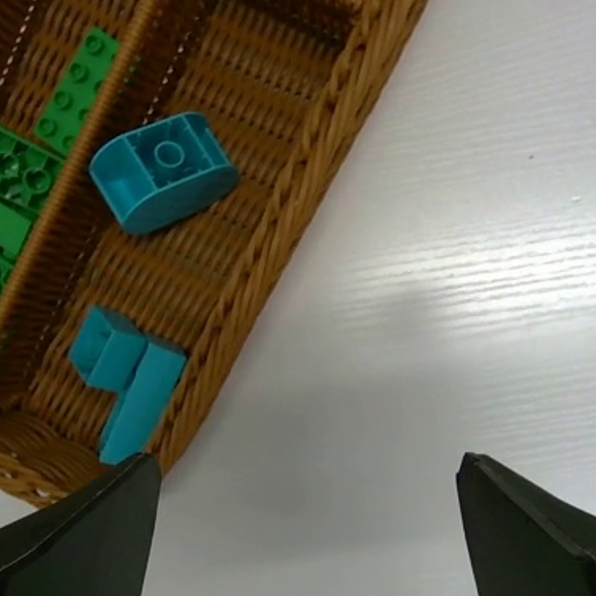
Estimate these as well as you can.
teleop here, will the cyan lego at (162, 173) fit between the pads at 4.5 centimeters open?
[a] Yes
[b] No
[b] No
From the camera, how far is the cyan lego at (162, 173)?
[a] 16.9 centimeters
[b] 47.5 centimeters
[c] 28.3 centimeters
[d] 10.0 centimeters
[c] 28.3 centimeters
